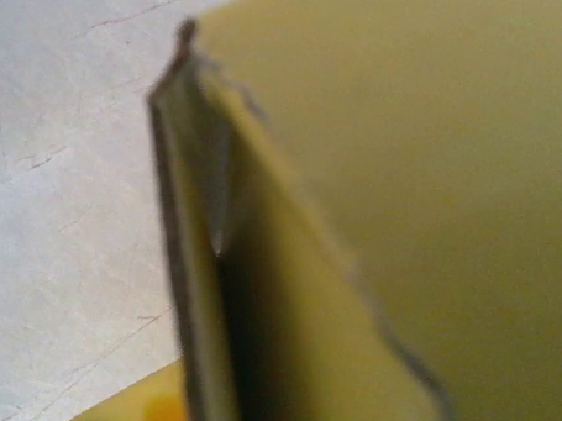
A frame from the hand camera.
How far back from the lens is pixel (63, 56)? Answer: 19.4 cm.
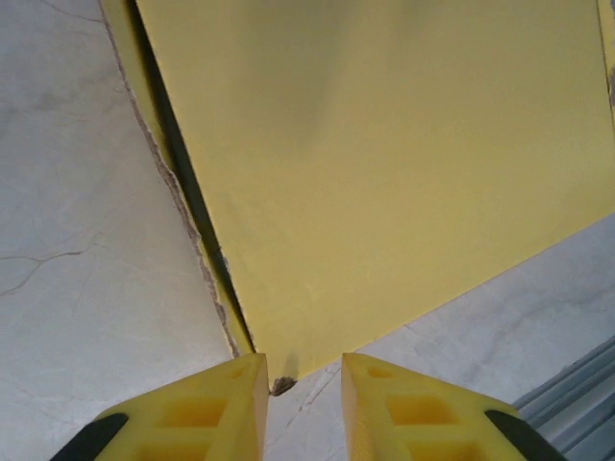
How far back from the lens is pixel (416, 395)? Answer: 7.0 cm.
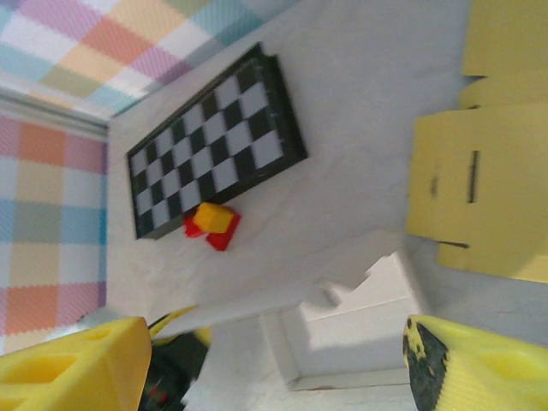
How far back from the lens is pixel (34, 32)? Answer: 53.2 cm.
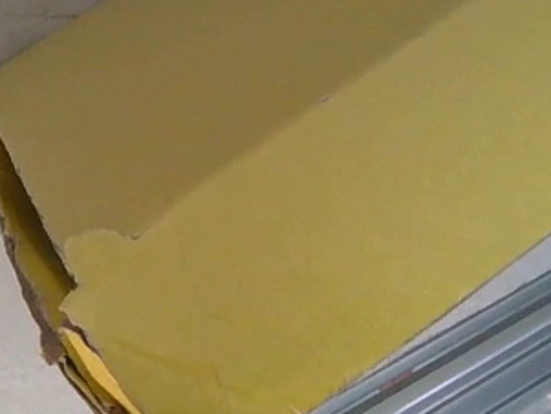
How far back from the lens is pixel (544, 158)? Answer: 10.9 cm.
